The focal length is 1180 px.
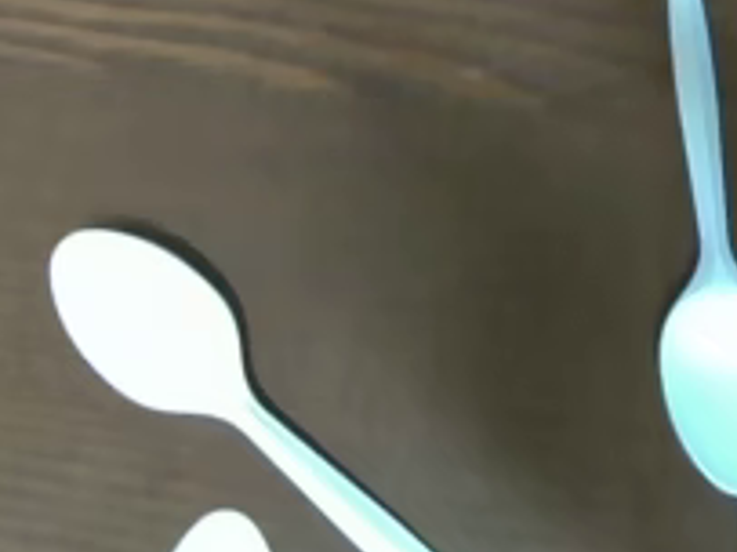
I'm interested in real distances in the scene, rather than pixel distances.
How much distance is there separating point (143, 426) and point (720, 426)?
0.159 m

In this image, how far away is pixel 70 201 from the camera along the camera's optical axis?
36.8 centimetres

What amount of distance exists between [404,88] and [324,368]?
8.8cm

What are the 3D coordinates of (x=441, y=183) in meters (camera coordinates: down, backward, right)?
(-0.027, -0.349, 0.023)

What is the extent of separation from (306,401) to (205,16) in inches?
5.03

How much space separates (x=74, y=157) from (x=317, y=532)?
0.136 m

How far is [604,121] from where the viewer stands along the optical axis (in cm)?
34.6

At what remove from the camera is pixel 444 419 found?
0.327 m

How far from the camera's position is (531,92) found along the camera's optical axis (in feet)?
1.158

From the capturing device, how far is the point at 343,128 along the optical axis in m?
0.360

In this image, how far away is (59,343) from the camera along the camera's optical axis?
355 mm

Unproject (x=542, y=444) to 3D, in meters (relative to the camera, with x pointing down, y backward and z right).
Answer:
(0.046, -0.320, 0.048)

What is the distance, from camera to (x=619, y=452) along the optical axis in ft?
1.035

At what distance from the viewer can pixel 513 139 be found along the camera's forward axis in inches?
13.75

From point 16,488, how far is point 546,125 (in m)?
0.181

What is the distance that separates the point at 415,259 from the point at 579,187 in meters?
0.052

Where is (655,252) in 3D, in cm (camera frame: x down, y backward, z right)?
(-0.7, -33.1, 8.3)

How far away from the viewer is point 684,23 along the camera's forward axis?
35.0 cm
